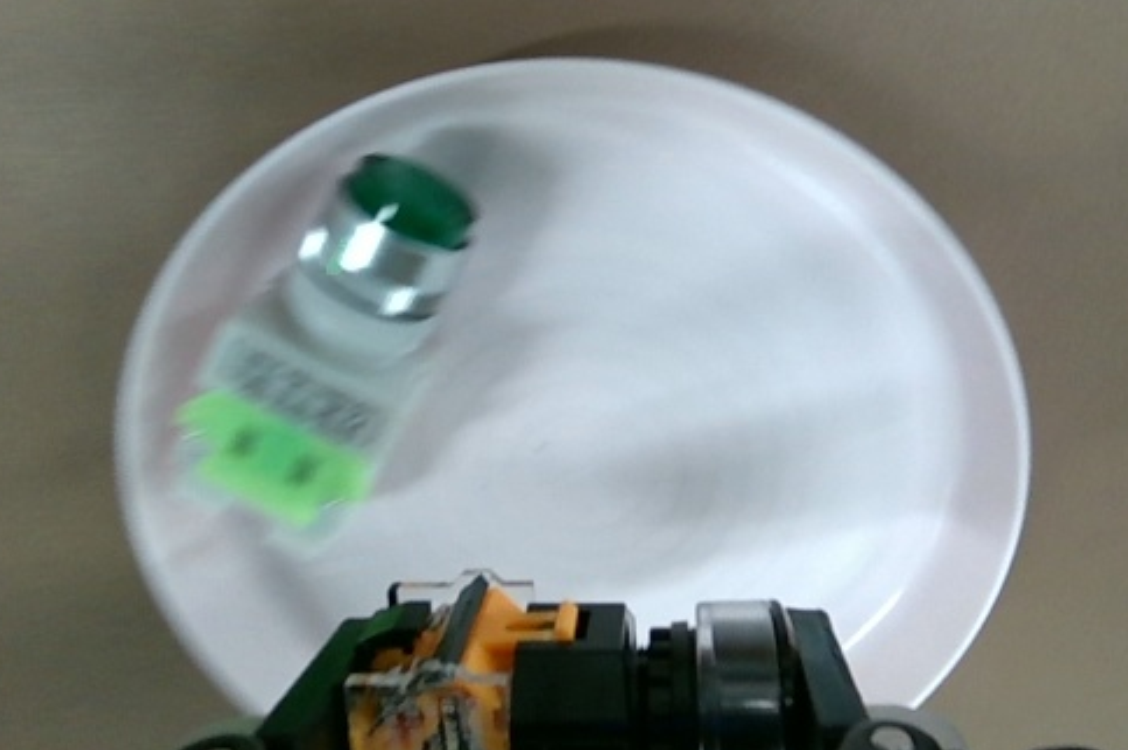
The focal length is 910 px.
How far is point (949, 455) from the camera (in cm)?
19.6
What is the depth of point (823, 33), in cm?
17.0
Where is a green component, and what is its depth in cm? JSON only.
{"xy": [266, 460], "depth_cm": 16.8}
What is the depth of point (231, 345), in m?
0.160
